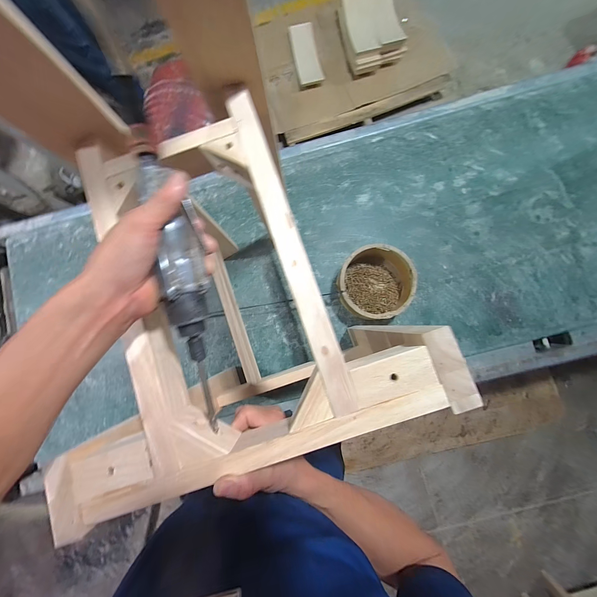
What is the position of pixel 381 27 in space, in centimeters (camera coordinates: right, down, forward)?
(40.5, -133.0, 125.1)

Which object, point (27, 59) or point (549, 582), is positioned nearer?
point (27, 59)

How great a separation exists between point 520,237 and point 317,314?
0.859 meters

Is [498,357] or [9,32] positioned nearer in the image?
[9,32]

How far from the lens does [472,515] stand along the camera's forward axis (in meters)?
1.351

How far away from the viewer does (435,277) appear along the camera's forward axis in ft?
2.669

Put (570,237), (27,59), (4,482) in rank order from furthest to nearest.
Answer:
(570,237), (27,59), (4,482)

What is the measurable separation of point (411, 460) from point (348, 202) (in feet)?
4.411

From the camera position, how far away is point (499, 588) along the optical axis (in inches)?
50.07

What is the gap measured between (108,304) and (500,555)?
2084 millimetres

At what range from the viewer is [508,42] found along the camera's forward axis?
1.384 m

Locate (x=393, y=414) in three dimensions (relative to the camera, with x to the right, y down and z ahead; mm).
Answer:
(93, 114, 251)

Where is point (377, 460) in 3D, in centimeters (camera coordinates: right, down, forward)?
(40.4, 82.5, 130.4)

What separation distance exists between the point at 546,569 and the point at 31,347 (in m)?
2.251

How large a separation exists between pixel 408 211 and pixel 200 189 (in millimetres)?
709

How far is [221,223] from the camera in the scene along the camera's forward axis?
34.84 inches

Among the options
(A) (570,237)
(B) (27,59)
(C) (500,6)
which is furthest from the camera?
(C) (500,6)

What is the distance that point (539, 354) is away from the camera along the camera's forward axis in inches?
30.54

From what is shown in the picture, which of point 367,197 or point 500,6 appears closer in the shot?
point 367,197

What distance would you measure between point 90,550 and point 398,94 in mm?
3032

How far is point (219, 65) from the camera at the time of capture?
285 mm

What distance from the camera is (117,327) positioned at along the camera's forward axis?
0.235 metres

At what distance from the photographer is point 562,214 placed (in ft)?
2.533
